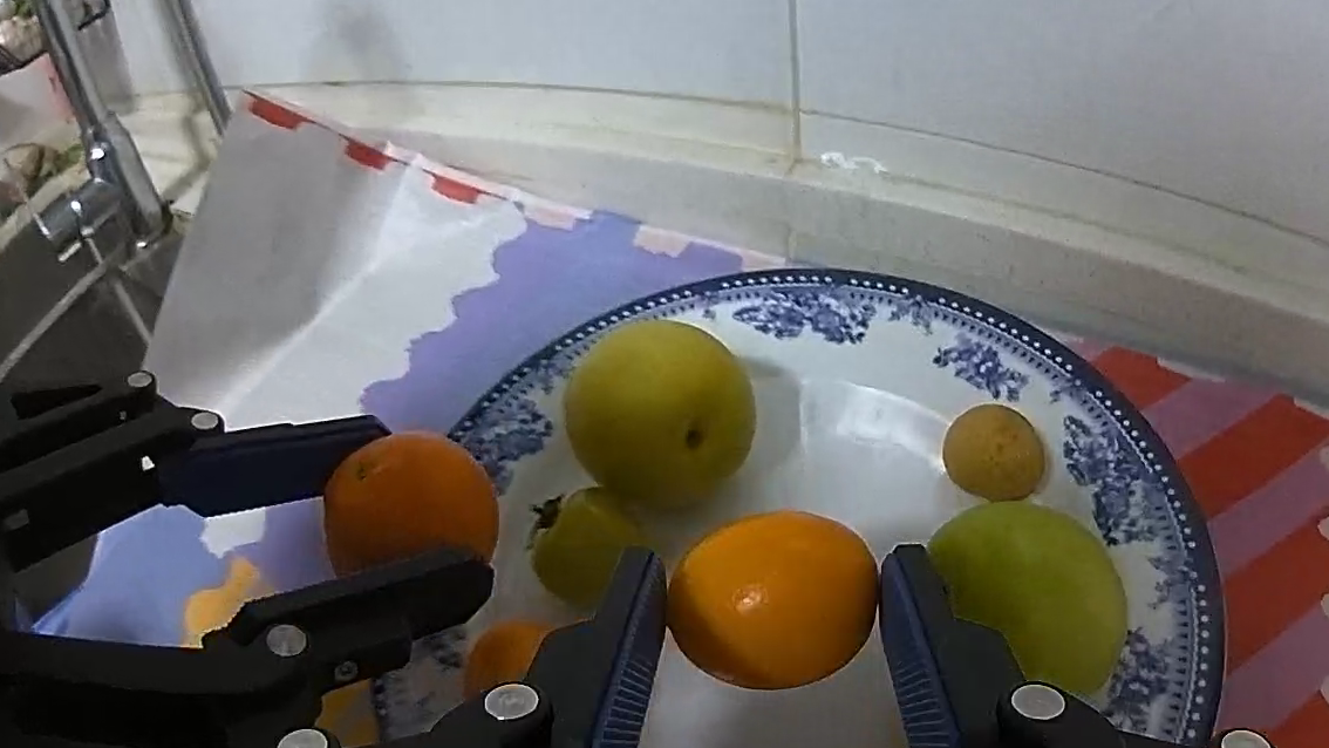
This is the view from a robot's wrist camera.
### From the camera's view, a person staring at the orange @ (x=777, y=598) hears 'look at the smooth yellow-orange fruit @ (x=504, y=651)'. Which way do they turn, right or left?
Left.

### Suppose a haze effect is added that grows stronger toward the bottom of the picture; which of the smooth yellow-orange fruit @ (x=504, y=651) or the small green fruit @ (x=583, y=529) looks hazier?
The smooth yellow-orange fruit.

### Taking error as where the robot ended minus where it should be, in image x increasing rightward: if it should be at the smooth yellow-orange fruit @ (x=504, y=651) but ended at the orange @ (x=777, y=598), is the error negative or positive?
Positive.

